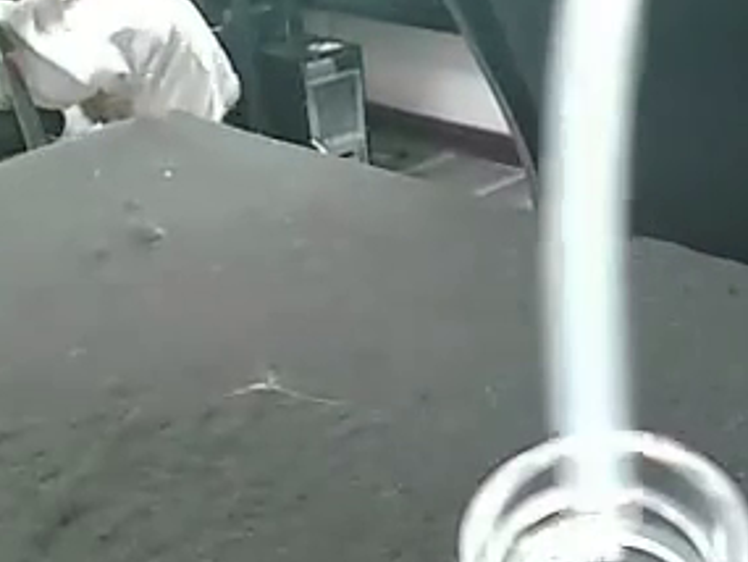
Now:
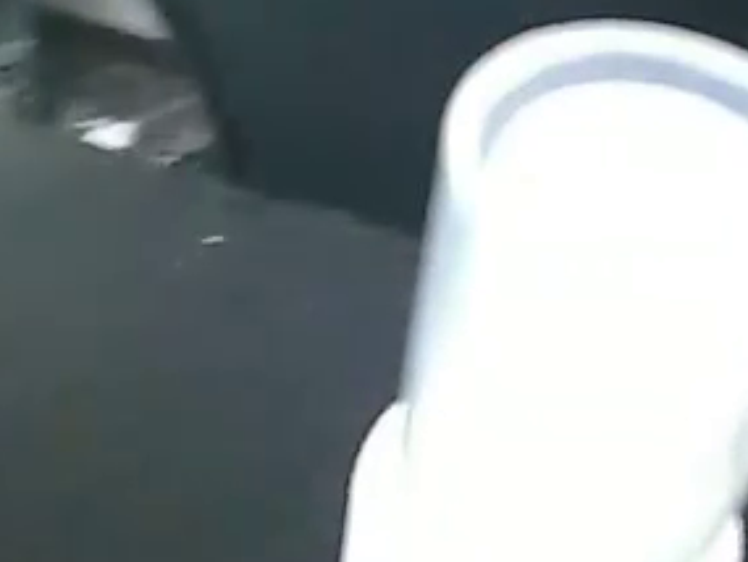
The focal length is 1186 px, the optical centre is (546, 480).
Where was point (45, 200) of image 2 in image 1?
[397, 236]
